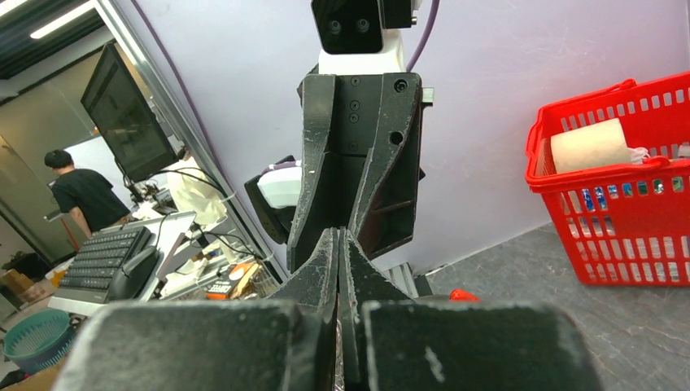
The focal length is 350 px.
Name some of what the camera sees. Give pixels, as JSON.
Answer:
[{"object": "clip", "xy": [462, 295]}]

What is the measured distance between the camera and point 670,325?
1.596ft

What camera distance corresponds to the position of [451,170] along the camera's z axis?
799mm

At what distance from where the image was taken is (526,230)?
85.6 centimetres

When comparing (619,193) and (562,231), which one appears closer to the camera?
(619,193)

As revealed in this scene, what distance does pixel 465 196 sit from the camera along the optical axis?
82.3 centimetres

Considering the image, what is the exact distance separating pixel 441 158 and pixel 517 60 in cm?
24.8

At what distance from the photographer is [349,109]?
219 mm

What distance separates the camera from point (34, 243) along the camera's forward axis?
4.683 meters

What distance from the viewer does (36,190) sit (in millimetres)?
4396

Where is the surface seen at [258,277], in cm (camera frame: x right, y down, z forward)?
(-24.4, 23.2, 100.3)

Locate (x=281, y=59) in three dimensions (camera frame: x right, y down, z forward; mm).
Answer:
(-123, -273, 697)

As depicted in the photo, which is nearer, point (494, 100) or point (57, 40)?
point (494, 100)

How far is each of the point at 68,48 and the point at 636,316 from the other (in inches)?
204.25

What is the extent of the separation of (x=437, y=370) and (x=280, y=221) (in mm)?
537

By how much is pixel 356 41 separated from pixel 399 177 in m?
0.091

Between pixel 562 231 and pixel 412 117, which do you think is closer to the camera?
pixel 412 117

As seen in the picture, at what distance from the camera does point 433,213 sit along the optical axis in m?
0.839
